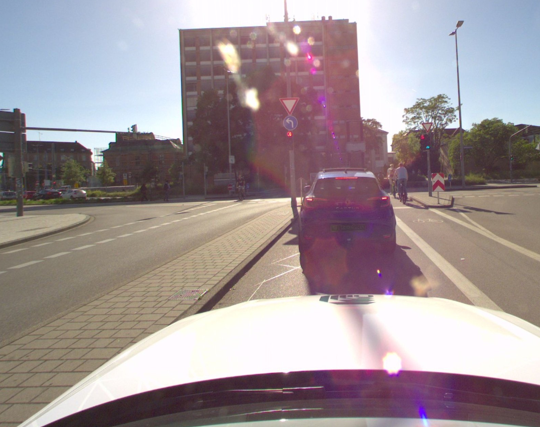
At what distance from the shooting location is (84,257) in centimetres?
789

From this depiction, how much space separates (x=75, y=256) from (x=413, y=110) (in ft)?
226

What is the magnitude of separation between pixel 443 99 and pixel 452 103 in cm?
366

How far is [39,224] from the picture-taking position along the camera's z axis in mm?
16423

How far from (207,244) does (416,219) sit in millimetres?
6122

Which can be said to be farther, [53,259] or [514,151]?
[514,151]

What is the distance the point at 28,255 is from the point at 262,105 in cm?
4594

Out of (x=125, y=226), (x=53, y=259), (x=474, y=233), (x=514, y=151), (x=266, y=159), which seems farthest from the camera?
(x=266, y=159)

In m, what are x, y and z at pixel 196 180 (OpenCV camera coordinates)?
(-14.13, -6.79, 71.81)

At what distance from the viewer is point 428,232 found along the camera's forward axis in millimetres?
7533

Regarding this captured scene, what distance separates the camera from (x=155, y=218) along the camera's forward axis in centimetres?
1519

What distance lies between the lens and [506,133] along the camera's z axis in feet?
113

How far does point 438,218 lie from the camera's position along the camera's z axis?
9544mm

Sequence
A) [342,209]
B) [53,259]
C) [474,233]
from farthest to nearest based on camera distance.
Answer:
[53,259] → [474,233] → [342,209]

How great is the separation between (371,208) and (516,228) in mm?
4721

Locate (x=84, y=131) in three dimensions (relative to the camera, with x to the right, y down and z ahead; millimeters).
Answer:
(-12534, -5833, 25883)

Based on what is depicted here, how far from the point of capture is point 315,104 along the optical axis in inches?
2137

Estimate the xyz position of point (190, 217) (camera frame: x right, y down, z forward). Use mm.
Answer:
(-2974, 84, 14238)

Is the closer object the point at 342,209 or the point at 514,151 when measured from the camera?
the point at 342,209

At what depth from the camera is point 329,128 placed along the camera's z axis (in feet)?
251

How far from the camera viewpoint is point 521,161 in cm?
4159

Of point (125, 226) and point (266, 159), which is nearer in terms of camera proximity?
point (125, 226)

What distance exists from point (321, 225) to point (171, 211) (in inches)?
523
